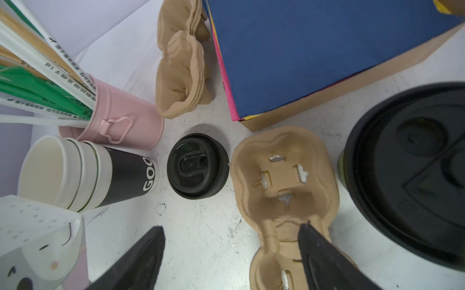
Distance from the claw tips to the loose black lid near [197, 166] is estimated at 0.140 m.
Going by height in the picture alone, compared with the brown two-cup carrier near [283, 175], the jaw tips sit lower.
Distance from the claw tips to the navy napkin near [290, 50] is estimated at 0.185 m.
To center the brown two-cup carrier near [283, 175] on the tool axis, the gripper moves 0.070 m right and 0.046 m down.
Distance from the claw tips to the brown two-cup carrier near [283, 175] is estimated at 0.140 m.
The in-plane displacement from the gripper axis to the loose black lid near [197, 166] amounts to 0.046 m left and 0.041 m down.
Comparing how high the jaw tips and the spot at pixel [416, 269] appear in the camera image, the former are higher.
